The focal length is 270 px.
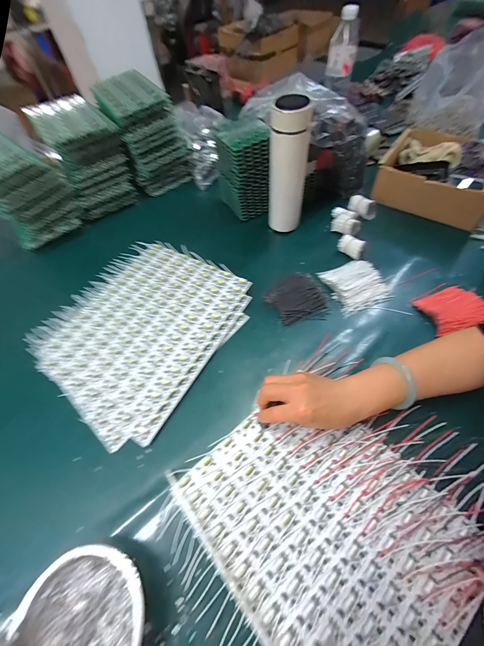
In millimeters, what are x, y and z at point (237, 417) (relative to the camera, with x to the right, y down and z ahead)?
(-7, 139, 391)

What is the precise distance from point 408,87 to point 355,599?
4.046 feet

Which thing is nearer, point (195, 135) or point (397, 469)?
point (397, 469)

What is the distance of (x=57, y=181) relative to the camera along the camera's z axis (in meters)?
0.548

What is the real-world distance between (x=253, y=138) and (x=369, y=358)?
1.466ft

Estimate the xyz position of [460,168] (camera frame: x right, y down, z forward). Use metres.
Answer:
(0.442, -0.313, 0.539)

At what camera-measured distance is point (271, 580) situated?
0.950 feet

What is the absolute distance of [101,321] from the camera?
472 mm

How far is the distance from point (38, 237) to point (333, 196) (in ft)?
2.208

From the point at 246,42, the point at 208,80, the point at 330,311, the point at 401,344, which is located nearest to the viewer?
the point at 401,344

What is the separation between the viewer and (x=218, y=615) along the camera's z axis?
0.277 metres

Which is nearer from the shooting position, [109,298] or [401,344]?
[401,344]

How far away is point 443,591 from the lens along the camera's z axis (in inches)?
10.67

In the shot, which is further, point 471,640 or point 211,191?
point 211,191

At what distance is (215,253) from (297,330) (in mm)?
399

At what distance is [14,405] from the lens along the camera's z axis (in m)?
0.484

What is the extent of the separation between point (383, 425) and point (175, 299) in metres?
0.384

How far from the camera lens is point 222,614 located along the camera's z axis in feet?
0.909

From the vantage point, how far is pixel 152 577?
0.980 feet

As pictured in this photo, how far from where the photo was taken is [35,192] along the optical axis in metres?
0.527

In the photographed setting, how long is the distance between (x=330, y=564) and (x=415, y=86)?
121.1 cm

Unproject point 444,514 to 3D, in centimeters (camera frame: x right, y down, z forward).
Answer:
(22.8, 21.5, 29.9)

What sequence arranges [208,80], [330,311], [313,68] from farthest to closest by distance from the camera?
[313,68] > [208,80] > [330,311]
